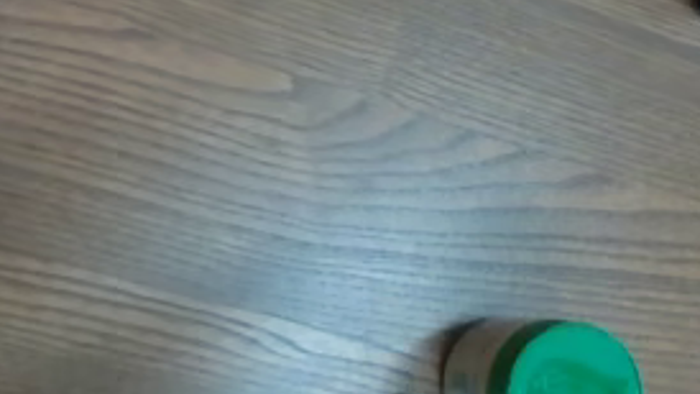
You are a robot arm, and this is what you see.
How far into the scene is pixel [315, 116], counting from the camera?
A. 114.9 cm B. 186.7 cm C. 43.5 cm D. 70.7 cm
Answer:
C
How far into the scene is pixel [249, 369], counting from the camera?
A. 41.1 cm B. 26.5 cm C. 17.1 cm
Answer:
A
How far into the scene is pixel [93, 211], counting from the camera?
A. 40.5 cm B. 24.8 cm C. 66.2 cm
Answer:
A
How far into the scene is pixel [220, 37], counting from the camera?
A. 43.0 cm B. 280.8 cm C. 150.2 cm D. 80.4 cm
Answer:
A
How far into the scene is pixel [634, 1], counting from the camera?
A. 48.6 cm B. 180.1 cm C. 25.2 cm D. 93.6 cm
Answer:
A
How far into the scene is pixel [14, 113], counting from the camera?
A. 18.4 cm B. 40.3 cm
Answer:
B
